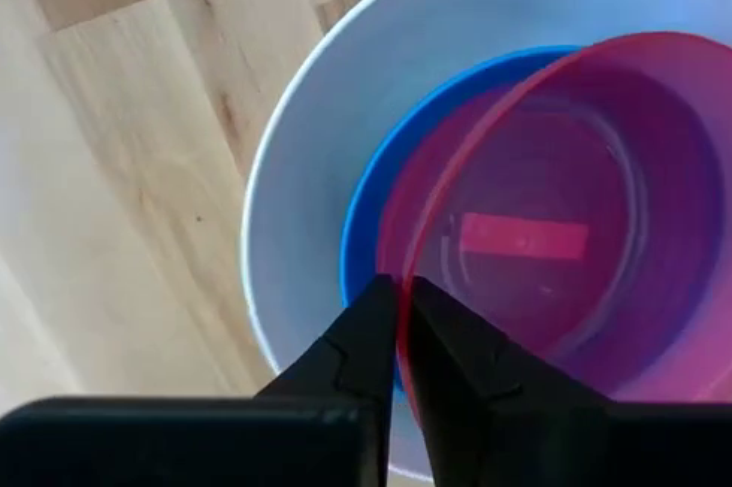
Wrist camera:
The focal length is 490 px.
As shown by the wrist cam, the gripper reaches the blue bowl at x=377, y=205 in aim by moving up.
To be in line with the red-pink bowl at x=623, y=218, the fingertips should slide 69 mm right.
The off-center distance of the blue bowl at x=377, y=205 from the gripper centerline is 5 mm left.
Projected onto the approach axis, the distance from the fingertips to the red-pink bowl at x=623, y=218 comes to 40 mm.
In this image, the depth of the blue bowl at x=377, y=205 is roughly 129 mm.
